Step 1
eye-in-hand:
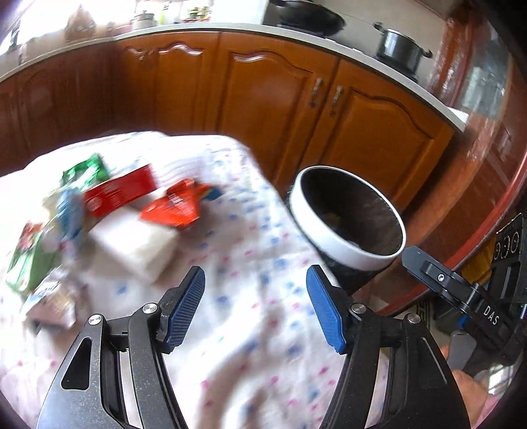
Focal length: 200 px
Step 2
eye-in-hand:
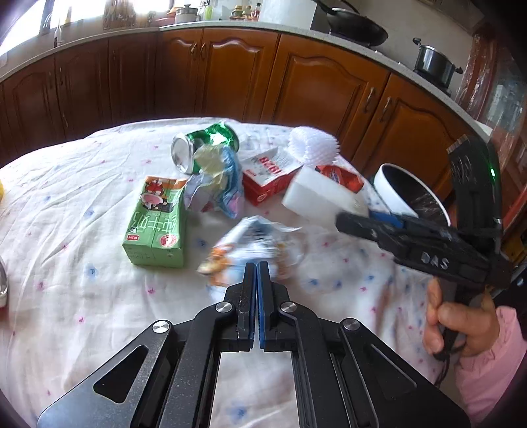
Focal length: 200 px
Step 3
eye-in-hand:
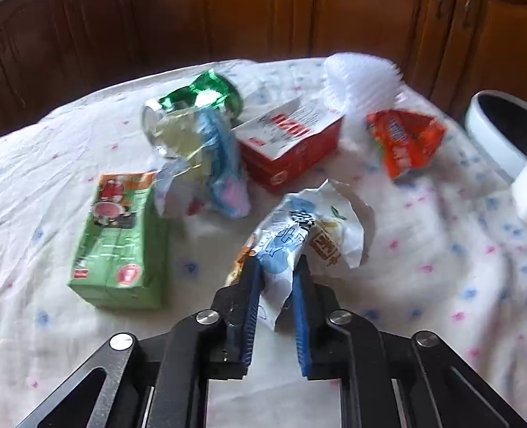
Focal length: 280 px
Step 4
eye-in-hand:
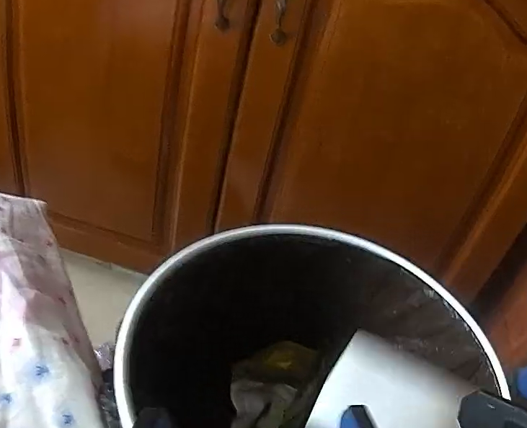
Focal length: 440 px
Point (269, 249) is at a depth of 25 centimeters.
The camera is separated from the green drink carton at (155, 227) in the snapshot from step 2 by 14 centimeters.
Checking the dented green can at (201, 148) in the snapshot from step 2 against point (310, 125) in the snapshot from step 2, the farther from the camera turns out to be point (310, 125) in the snapshot from step 2.
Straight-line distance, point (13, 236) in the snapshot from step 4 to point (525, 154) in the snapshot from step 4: 56 centimeters.
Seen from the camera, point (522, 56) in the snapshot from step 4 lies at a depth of 45 centimeters.
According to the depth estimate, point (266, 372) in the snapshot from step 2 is 11 centimeters from the camera.
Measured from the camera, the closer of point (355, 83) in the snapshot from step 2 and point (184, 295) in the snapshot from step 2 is point (184, 295) in the snapshot from step 2.
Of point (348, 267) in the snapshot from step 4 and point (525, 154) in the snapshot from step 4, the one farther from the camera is point (525, 154) in the snapshot from step 4.
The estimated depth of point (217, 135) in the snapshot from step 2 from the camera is 25 centimeters.
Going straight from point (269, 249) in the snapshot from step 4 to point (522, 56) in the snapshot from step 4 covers 42 centimeters.
